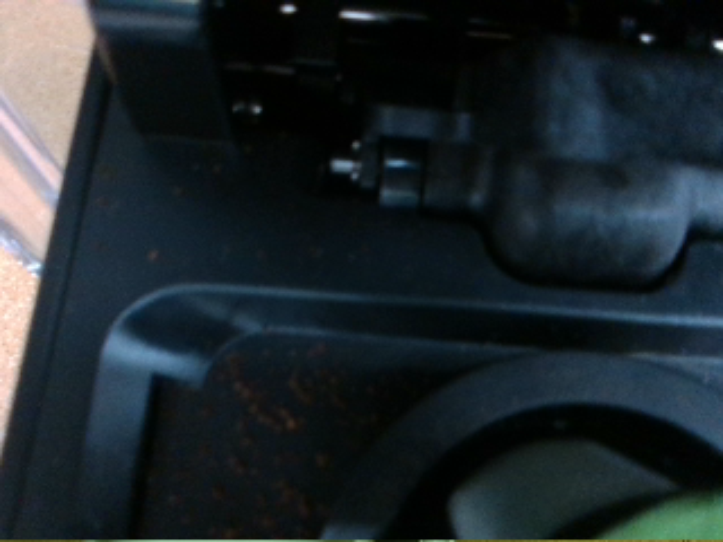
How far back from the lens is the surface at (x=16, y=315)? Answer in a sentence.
The camera sees the surface at (x=16, y=315) at a depth of 341 mm.
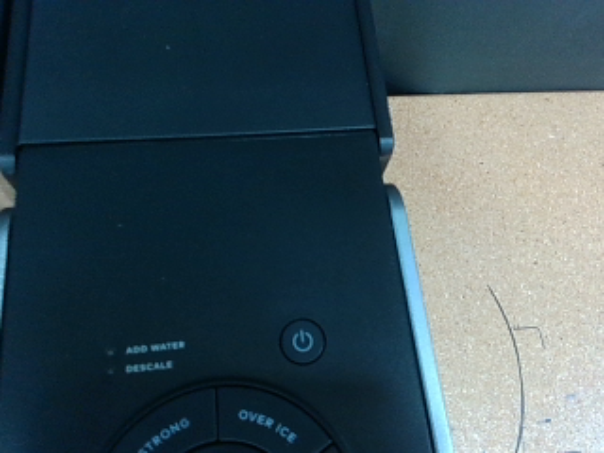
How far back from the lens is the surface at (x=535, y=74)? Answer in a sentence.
The camera sees the surface at (x=535, y=74) at a depth of 537 mm.
